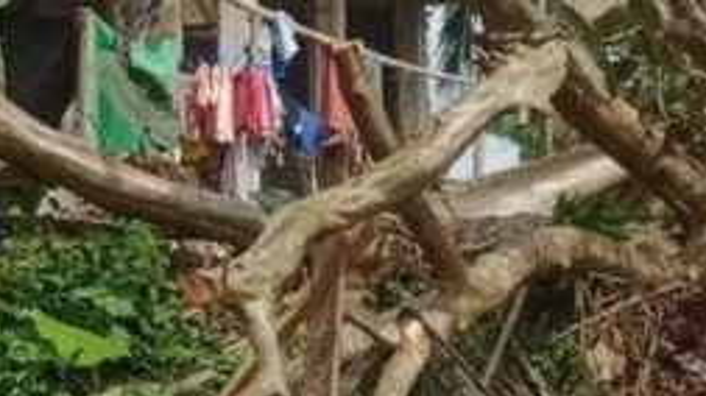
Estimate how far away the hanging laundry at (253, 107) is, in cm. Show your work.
Opposite edges: (252, 68), (254, 138)
Actual size ≈ 36.2 cm
Apparent size = √((254 − 252)² + (138 − 68)²) = 70 px
Focal length ≈ 2290 px
Depth = focal length × actual size / apparent size = 2290 × 36.2 / 70 = 1184.3 cm
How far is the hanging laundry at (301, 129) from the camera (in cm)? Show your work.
Opposite edges: (304, 105), (304, 156)
Actual size ≈ 27.2 cm
Apparent size = 156 − 105 = 51 px
Depth = focal length × actual size / apparent size = 2290 × 27.2 / 51 = 1221.3 cm
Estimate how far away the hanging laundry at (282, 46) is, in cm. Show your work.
Opposite edges: (279, 9), (284, 82)
Actual size ≈ 39.5 cm
Apparent size = √((284 − 279)² + (82 − 9)²) = 73 px
Depth = focal length × actual size / apparent size = 2290 × 39.5 / 73 = 1239.1 cm
